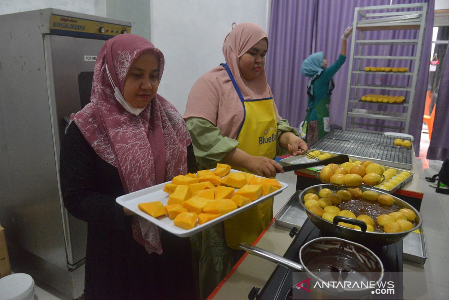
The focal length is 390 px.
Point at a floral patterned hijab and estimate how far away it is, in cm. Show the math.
Position in the image: (131, 133)
Edge pixels: (110, 39), (160, 252)
Apparent span = sqrt((160 - 110)^2 + (252 - 39)^2) = 219 px
Actual span ≈ 64.9 cm
Depth = focal length * actual span / apparent span = 390 * 64.9 / 219 = 115.6 cm
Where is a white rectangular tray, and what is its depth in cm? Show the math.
Position in the image: (164, 198)
Edge pixels: (115, 200), (285, 188)
Apparent span = sqrt((285 - 115)^2 + (200 - 188)^2) = 170 px
Actual span ≈ 42.1 cm
Depth = focal length * actual span / apparent span = 390 * 42.1 / 170 = 96.6 cm
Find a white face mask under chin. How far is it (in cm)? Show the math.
Position in the image: (122, 99)
Edge pixels: (106, 65), (136, 115)
Apparent span = sqrt((136 - 106)^2 + (115 - 65)^2) = 58 px
Actual span ≈ 17.7 cm
Depth = focal length * actual span / apparent span = 390 * 17.7 / 58 = 119.0 cm
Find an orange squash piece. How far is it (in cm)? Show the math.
Position in the image: (219, 206)
Edge pixels: (202, 209), (236, 204)
Apparent span = sqrt((236 - 202)^2 + (209 - 204)^2) = 34 px
Actual span ≈ 8.1 cm
Depth = focal length * actual span / apparent span = 390 * 8.1 / 34 = 92.9 cm
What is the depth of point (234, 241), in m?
1.550
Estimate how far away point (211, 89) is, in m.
1.502
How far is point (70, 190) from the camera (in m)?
1.076
